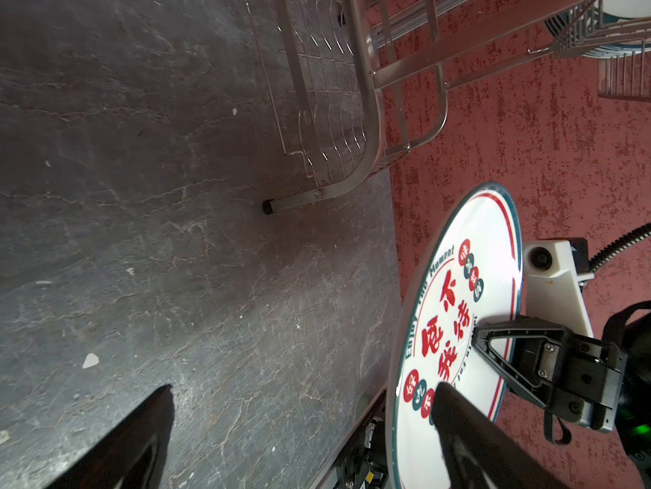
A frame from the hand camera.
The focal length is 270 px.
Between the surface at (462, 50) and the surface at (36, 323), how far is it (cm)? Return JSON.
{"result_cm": 30.2}

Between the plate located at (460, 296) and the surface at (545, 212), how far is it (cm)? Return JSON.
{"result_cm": 52.1}

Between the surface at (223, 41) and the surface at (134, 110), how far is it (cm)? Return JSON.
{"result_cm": 13.3}

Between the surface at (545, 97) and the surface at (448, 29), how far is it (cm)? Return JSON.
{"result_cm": 24.9}

